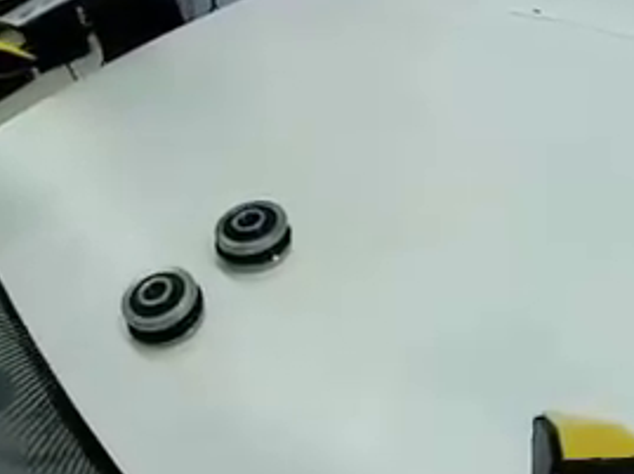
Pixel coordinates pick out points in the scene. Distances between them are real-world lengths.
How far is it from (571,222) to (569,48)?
0.26m

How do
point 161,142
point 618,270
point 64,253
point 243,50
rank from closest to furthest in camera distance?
point 618,270, point 64,253, point 161,142, point 243,50

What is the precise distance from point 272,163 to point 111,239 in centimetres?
12.6

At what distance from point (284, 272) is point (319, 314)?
0.04 metres

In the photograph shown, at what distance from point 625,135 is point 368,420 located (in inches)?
10.63

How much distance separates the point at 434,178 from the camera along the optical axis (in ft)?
1.02

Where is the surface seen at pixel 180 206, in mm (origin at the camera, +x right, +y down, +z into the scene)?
(-94, -21, 337)

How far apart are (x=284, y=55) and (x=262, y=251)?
323 mm

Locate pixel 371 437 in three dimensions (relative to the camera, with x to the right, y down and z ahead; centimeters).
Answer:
(2.4, 8.1, 19.2)

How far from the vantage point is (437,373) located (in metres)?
0.21

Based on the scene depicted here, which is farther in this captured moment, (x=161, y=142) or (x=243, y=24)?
(x=243, y=24)

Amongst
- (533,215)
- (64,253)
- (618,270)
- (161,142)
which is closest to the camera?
(618,270)

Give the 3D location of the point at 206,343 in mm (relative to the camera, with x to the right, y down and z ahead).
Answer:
(-54, 54, 243)

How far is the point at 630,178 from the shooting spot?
0.27 metres

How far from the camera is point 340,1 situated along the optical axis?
64.9 cm

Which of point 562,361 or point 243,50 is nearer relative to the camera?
point 562,361

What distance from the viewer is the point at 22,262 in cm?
31.7

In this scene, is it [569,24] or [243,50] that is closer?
[569,24]

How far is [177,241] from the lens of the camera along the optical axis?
12.11 inches

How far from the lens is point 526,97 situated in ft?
1.20

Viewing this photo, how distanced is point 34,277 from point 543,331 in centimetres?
31.0

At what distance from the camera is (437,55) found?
452 millimetres

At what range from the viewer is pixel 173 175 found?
1.209ft
